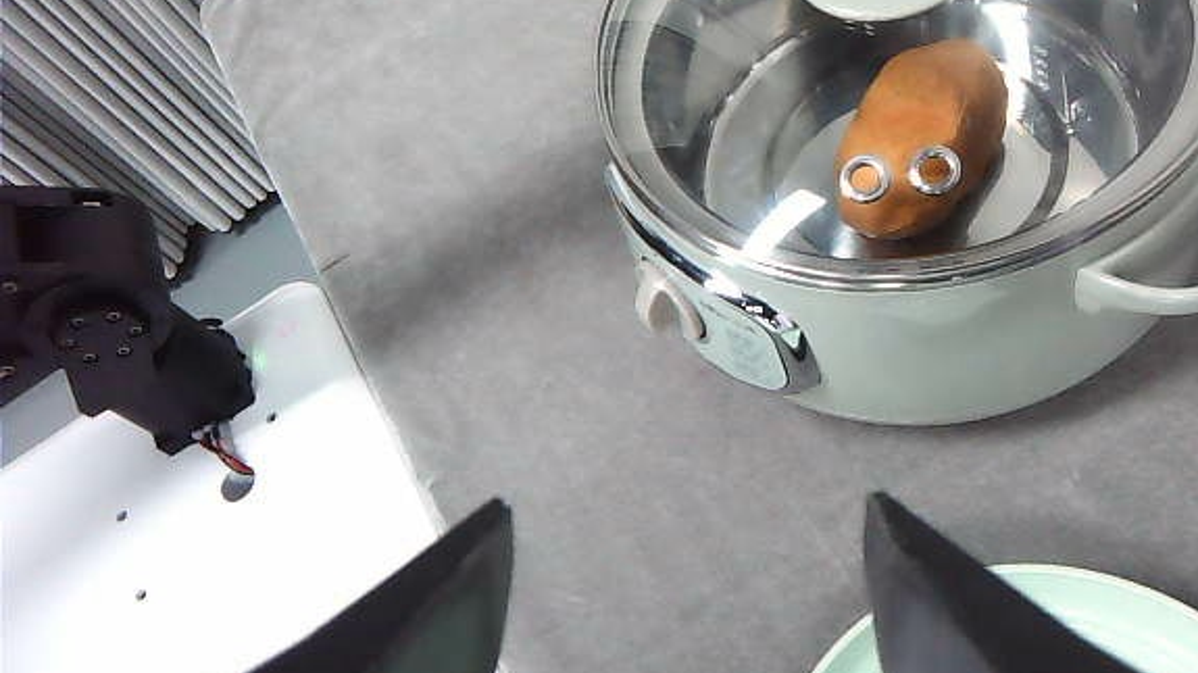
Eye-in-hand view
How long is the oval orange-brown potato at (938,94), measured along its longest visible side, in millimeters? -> 90 millimeters
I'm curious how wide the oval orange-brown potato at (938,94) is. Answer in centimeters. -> 5.9 centimeters
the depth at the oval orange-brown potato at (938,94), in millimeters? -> 375 millimeters
